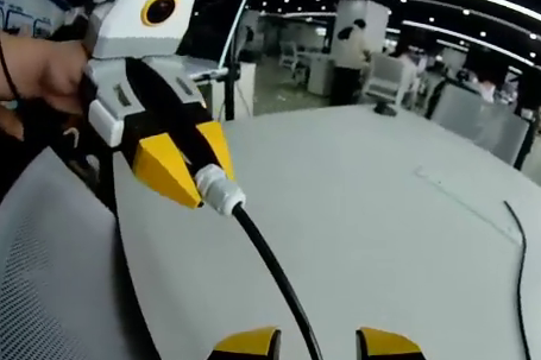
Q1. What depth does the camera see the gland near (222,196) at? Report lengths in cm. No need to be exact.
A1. 11 centimeters

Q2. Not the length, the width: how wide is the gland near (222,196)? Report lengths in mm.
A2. 17 millimeters

